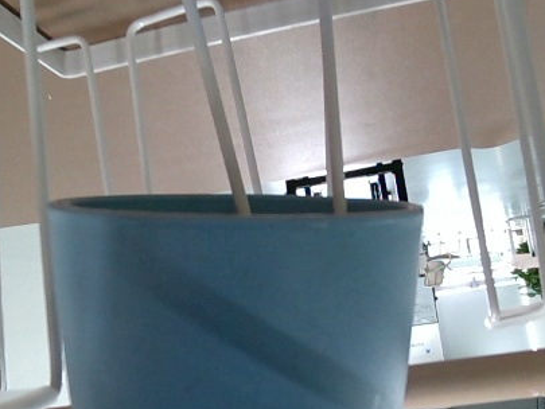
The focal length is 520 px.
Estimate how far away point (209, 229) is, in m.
0.072
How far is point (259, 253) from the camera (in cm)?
7.4
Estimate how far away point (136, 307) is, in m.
0.078
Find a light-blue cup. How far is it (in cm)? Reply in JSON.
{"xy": [238, 345], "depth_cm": 7.8}
